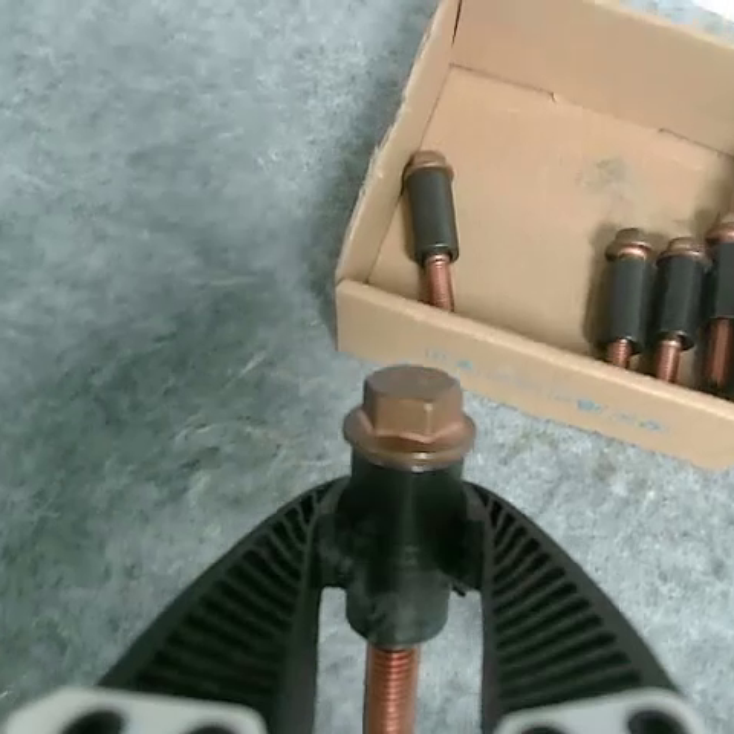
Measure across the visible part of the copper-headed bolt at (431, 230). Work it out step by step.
True size ≈ 1.6 cm
Edges: (413, 232), (455, 228)
Size in pixels = √((455 − 413)² + (232 − 228)²) = 42 px
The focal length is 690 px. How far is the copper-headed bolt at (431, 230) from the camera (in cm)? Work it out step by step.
Depth = focal length × true size ÷ size in pixels = 690 × 1.6 ÷ 42 = 26.3 cm
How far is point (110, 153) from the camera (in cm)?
27.5
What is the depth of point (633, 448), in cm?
25.9
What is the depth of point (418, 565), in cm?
10.5
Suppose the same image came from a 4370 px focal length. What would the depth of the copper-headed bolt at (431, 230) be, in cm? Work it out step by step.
Depth = focal length × true size ÷ size in pixels = 4370 × 1.6 ÷ 42 = 166.5 cm
